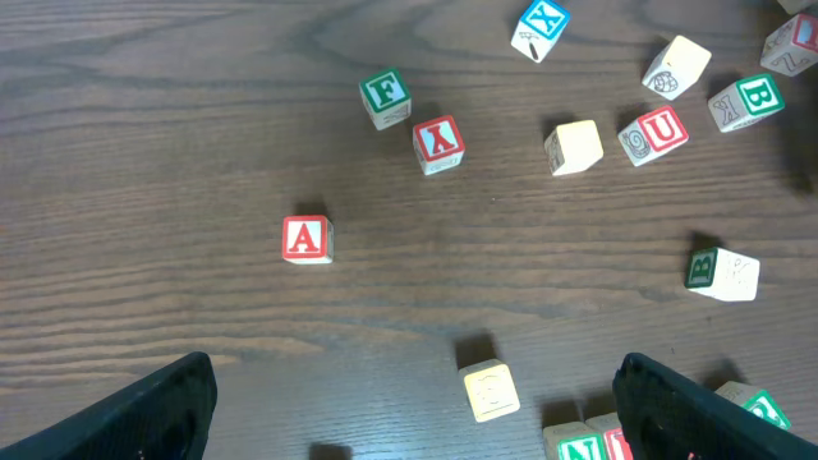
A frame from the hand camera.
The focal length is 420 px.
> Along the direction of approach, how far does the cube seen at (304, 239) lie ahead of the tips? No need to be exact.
About 0.18 meters along the axis.
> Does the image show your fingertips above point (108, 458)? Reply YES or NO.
YES.
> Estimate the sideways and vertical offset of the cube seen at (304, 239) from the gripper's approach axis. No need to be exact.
You'd move 0.07 meters to the left and 0.06 meters down.
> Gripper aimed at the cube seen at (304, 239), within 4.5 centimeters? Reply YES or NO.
NO
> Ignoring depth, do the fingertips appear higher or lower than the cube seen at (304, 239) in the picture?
The fingertips are lower in the picture.
